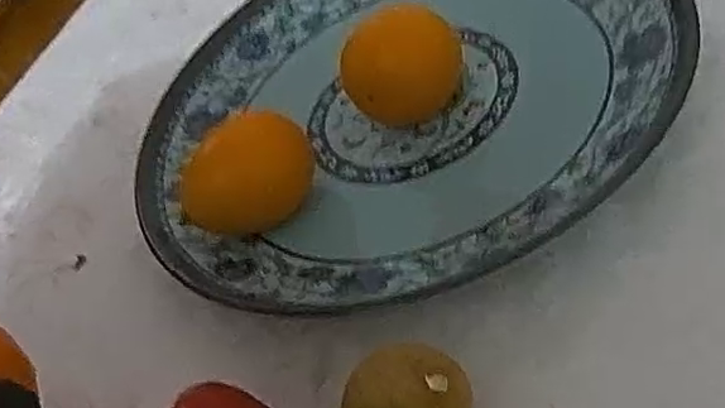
[request] teleop here, will the yellow fruit at (399, 60) fit between the pads at 6 cm open?
[reply] Yes.
